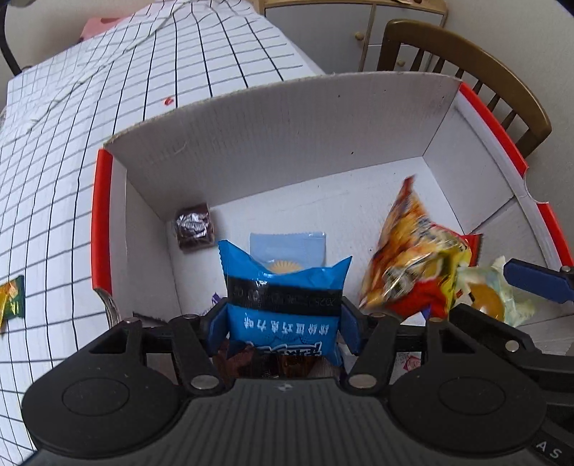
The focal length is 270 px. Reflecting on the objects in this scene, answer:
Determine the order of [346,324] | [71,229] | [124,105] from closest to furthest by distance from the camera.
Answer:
[346,324]
[71,229]
[124,105]

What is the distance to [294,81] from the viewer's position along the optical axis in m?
0.14

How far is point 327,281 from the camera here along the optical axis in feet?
0.42

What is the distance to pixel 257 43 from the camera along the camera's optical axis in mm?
351

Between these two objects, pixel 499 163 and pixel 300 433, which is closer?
pixel 300 433

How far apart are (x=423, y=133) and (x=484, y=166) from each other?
0.07m

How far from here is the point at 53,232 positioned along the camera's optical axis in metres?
0.23

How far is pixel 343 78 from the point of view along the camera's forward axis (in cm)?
14.9

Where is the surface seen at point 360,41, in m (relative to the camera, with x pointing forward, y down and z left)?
(0.550, -0.526, -0.202)

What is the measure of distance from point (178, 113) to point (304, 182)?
13.2cm

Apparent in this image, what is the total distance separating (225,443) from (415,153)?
0.925 feet

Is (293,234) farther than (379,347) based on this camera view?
Yes

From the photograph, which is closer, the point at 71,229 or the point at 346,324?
the point at 346,324

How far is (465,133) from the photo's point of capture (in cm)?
17.8

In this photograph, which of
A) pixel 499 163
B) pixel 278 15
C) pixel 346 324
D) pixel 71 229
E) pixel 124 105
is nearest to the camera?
pixel 346 324

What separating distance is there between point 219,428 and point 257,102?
162 mm

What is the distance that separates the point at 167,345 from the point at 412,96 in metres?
0.22

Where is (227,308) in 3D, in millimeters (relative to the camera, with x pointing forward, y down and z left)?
(126, 34, 28)

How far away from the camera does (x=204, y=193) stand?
8.24 inches

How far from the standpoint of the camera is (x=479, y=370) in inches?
2.06

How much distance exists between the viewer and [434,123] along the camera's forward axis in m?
0.20

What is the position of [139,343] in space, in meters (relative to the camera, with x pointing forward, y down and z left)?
(0.073, 0.034, 0.047)

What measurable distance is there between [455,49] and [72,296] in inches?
30.85
